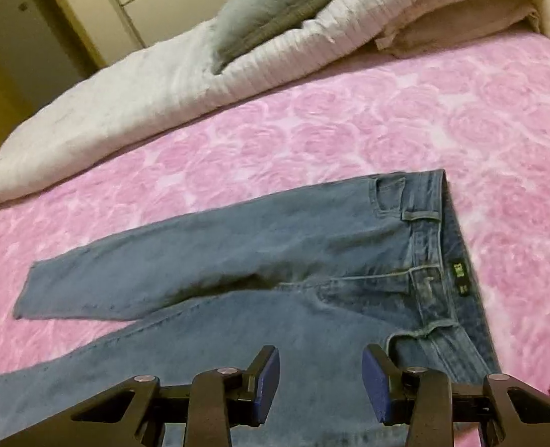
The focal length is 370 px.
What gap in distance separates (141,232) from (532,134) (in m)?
0.698

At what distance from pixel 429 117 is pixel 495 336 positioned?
404 mm

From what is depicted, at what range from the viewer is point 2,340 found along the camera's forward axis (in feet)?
2.184

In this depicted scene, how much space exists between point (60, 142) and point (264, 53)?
618 millimetres

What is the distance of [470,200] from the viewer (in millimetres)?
465

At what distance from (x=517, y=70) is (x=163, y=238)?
763mm

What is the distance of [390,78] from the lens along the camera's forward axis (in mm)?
715

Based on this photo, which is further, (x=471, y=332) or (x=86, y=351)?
(x=86, y=351)

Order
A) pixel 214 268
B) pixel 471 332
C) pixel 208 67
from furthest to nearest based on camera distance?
1. pixel 208 67
2. pixel 214 268
3. pixel 471 332

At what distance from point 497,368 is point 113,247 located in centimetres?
65.5

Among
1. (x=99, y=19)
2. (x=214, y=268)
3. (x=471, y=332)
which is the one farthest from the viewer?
(x=99, y=19)

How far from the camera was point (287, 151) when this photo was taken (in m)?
0.665

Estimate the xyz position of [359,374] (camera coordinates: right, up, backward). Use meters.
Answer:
(0.085, -0.153, -0.357)

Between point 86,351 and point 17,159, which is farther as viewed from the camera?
point 17,159

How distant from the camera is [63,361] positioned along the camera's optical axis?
530 mm

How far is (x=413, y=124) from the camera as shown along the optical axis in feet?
1.973

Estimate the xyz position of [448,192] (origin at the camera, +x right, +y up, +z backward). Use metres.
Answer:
(0.237, 0.047, -0.483)

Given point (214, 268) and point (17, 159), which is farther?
point (17, 159)

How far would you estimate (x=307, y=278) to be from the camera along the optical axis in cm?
46.2

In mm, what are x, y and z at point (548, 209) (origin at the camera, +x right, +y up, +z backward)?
(360, 30, -407)

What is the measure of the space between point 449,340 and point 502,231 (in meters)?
0.170

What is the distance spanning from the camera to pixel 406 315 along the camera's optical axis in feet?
1.269

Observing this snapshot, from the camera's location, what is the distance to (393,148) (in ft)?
1.898
